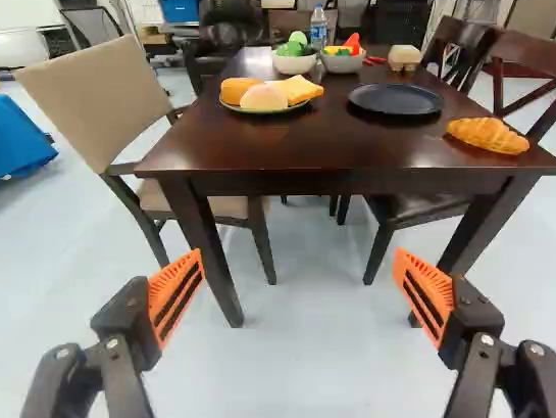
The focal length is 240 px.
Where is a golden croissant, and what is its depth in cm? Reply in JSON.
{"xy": [489, 136], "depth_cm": 45.7}
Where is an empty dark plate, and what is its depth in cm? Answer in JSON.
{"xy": [395, 101], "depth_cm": 67.4}
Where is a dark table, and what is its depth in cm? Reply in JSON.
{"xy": [341, 155], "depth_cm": 46.4}
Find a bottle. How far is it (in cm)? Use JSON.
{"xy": [318, 27], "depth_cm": 89.6}
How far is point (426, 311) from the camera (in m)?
0.136
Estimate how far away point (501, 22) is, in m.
3.680
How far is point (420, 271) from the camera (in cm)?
14.6
